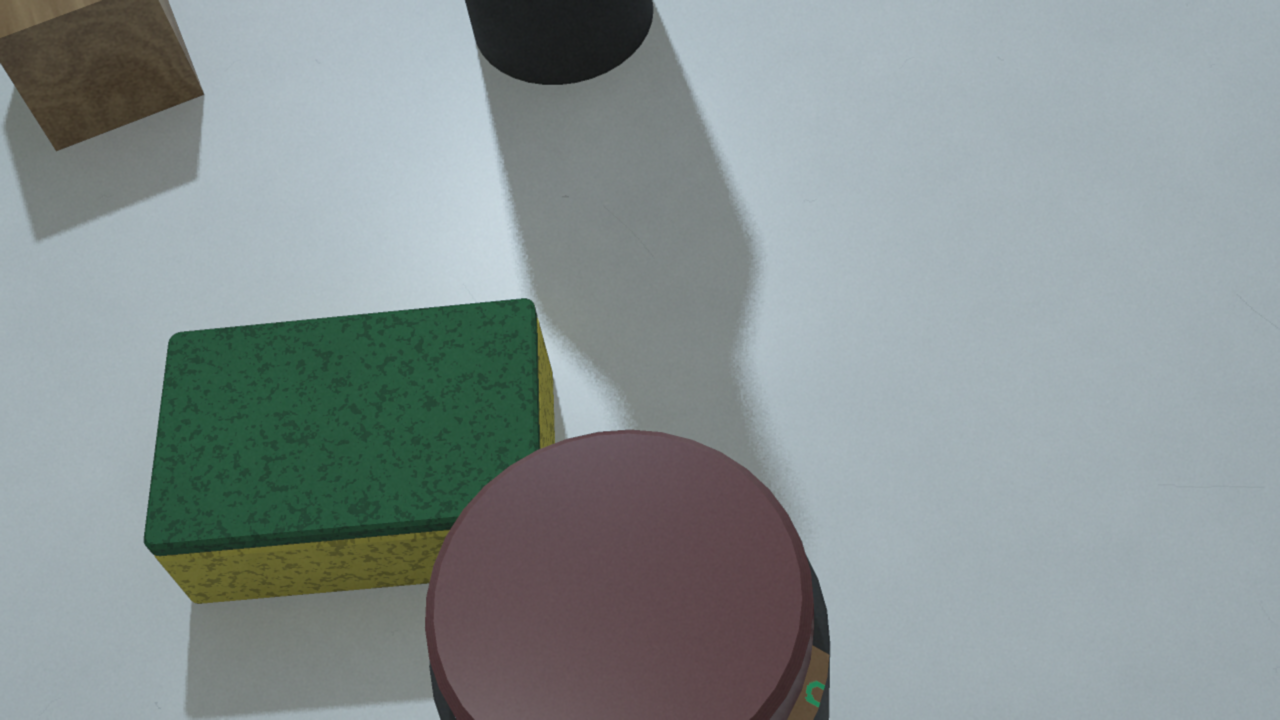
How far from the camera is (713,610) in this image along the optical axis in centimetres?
27.4

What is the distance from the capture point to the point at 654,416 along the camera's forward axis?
439 millimetres

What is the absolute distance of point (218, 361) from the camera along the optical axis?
1.372 ft

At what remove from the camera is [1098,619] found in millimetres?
396

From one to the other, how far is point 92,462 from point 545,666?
0.742 feet

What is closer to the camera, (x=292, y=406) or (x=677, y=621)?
(x=677, y=621)

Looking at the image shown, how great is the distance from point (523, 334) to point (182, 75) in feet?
0.567

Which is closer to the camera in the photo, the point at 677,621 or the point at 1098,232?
the point at 677,621

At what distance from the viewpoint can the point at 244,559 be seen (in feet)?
1.309

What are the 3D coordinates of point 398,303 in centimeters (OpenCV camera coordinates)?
(-7.1, -1.7, 46.8)

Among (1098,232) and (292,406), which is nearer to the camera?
(292,406)

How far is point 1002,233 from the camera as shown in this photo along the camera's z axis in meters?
0.461

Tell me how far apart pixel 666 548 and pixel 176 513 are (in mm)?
165

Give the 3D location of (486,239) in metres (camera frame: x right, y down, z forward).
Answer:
(-0.046, -0.036, 0.477)

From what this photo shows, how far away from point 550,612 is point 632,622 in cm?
1.5

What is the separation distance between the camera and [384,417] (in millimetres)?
404

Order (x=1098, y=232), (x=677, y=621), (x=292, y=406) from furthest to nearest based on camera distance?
(x=1098, y=232) → (x=292, y=406) → (x=677, y=621)

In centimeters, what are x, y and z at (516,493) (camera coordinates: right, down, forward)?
(-2.3, 2.4, 29.0)

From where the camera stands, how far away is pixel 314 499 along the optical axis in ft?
1.291

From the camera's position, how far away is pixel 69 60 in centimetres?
48.7

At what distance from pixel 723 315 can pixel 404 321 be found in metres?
0.093

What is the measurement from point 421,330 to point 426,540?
0.057 metres

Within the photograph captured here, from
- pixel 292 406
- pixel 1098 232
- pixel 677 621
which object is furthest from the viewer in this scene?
pixel 1098 232
